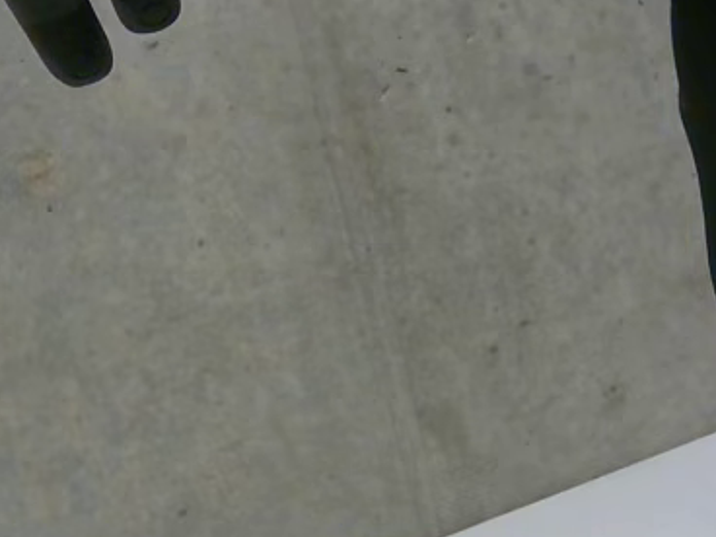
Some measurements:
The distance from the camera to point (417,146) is 27.5 in.
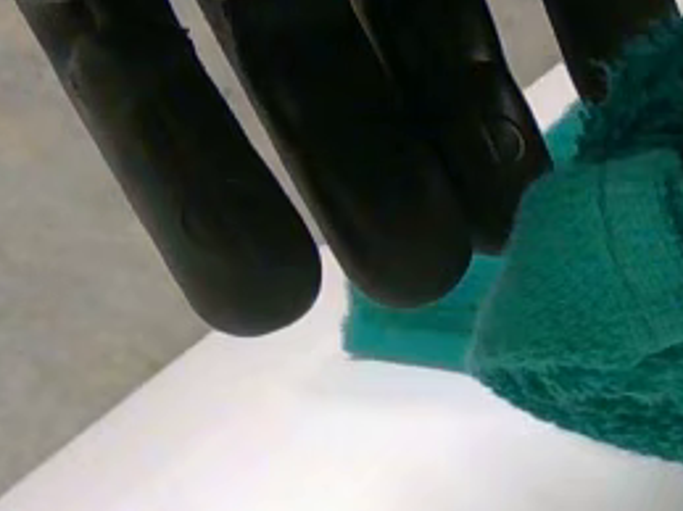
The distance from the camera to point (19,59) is 22.7 in.
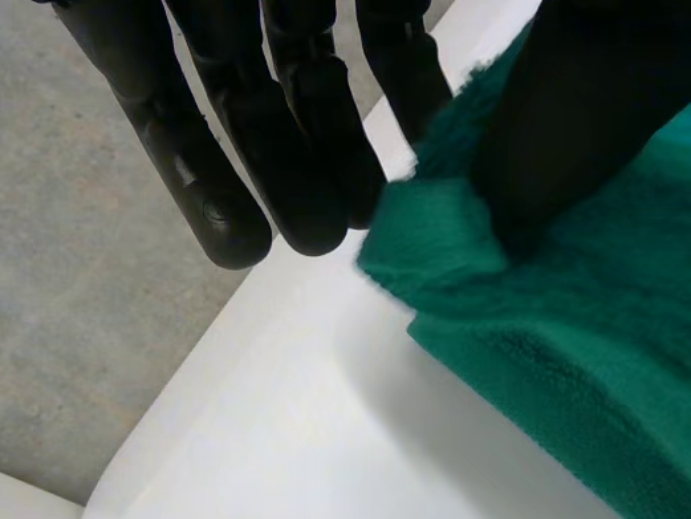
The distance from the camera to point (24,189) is 18.1 in.
